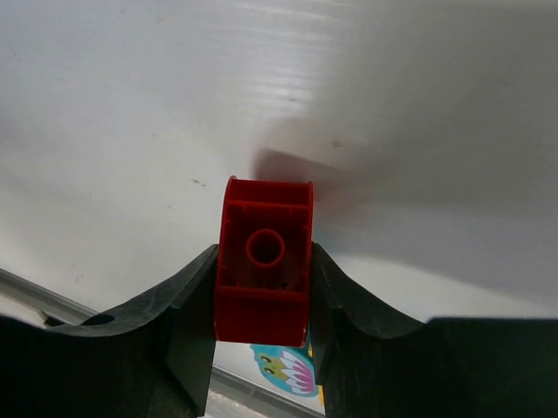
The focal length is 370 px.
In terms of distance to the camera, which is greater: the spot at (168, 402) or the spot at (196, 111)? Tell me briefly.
I think the spot at (196, 111).

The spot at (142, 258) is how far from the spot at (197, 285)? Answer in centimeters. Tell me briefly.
About 17.8 cm, straight-line.

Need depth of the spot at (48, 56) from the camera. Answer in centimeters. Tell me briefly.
Estimated at 16.5 cm.

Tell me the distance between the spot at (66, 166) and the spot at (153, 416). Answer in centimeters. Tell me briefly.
They're about 19.2 cm apart.

